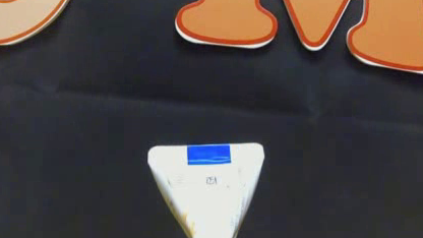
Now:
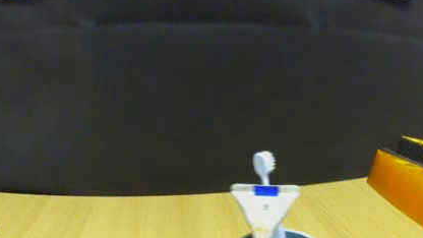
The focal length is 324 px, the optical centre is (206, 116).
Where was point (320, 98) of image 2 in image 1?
[316, 200]
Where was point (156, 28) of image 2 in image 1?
[120, 102]
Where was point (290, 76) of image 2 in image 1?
[279, 173]
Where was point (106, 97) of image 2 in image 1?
[58, 174]
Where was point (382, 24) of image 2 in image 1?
[400, 109]
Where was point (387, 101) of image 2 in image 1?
[400, 203]
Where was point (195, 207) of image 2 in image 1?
out of view
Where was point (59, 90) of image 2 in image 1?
[12, 157]
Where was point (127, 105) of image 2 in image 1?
[80, 187]
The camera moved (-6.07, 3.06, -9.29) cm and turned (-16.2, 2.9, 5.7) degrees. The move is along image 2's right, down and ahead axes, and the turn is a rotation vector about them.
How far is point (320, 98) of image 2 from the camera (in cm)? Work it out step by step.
In image 1: (316, 200)
Lens distortion: too large to triangulate
Estimated depth ≈ 52.8 cm
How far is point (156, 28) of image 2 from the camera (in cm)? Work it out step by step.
In image 1: (120, 102)
Lens distortion: too large to triangulate
Estimated depth ≈ 47.2 cm
